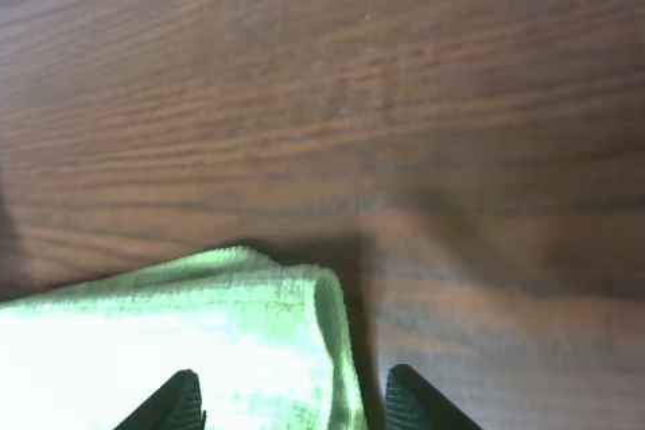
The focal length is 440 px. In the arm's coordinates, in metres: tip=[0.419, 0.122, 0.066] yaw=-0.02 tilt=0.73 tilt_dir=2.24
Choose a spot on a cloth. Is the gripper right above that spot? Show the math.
Cloth: pixel (34, 370)
Going straight down, the gripper lands at: (389, 355)
Error right in the picture ~ -0.182 m
Error up in the picture ~ -0.020 m
Picture right, in the arm's axes = (cos(yaw), sin(yaw)) = (cos(-0.02), sin(-0.02)) = (1.000, -0.020)
Picture up, in the arm's axes = (-sin(yaw), cos(yaw)) = (0.020, 1.000)
Move = error right * picture right + error up * picture up = -0.182 * (1.000, -0.020) + (-0.020) * (0.020, 1.000) = (-0.182, -0.016) m
Goal = tip + move = (0.419, 0.122) + (-0.182, -0.016) = (0.237, 0.106) m
Length of the move = sqrt((-0.182)**2 + (-0.016)**2) = 0.183 m
Lined up (within 0.02 m)? 0.183 >= 0.02, so no
